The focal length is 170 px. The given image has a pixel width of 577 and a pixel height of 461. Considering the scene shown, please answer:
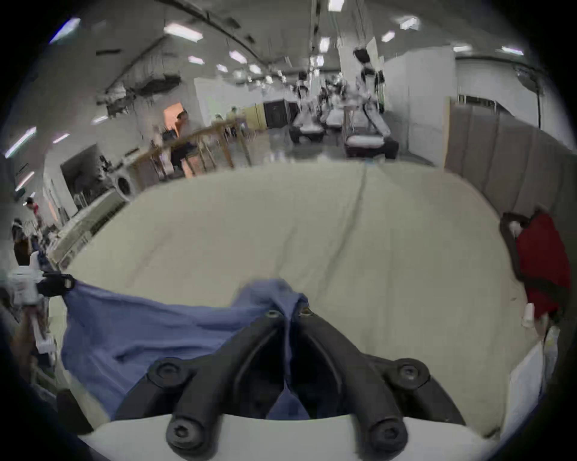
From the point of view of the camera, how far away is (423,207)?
1.207ft

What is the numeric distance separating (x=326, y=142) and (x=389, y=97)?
166.1 centimetres

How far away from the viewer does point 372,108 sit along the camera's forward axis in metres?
1.56

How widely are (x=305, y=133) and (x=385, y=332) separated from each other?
3495 millimetres

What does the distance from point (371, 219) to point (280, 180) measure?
15.46 inches

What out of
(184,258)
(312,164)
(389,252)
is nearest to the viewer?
(389,252)

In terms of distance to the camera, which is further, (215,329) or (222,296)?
(222,296)

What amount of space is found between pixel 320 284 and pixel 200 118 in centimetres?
723.6

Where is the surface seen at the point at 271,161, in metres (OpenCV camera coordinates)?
(-0.289, -1.182, 2.733)

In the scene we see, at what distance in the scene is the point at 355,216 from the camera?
1.277 ft

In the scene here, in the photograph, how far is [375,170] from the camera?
1.991 ft

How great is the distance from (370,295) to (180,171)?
3.14 m

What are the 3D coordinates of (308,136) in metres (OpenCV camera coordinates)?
(0.389, -1.873, 3.036)

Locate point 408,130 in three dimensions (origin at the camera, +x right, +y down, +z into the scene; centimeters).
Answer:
(194.8, -163.3, 200.0)

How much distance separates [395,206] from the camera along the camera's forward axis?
0.39 meters

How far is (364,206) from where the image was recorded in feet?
1.36

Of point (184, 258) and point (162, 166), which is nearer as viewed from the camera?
point (184, 258)

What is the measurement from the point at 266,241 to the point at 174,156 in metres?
2.95

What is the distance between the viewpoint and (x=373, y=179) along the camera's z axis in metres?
0.54

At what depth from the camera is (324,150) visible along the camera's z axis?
2.77 metres

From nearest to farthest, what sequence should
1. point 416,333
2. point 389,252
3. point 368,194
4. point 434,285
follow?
point 416,333 → point 434,285 → point 389,252 → point 368,194

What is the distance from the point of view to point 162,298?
0.895 ft

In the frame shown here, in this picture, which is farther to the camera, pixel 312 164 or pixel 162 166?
pixel 162 166
